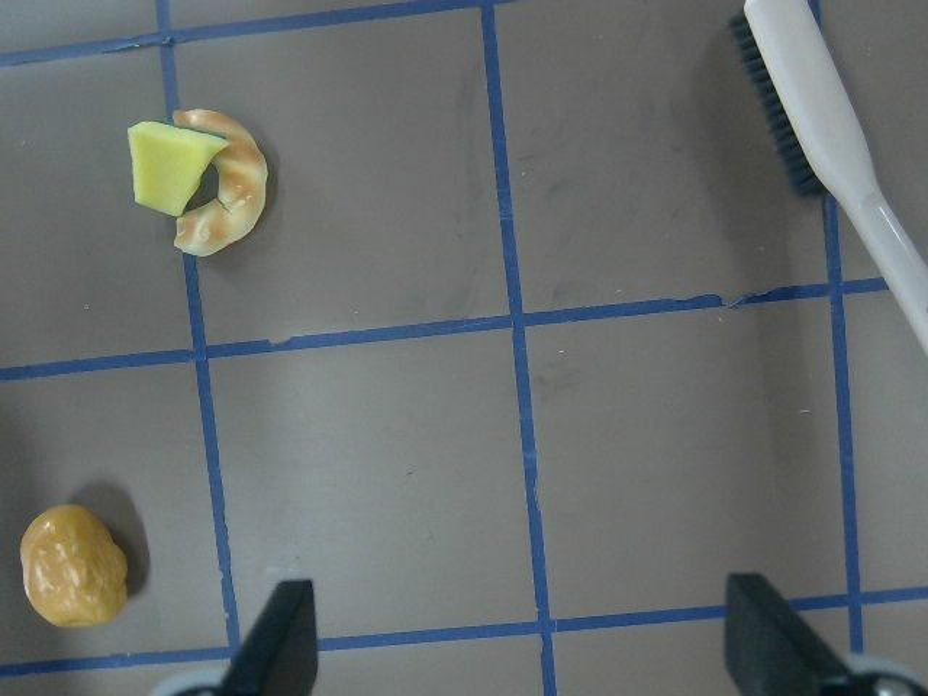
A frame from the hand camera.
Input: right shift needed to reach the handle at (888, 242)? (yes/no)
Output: Yes
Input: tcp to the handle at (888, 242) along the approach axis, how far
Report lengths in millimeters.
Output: 288 mm
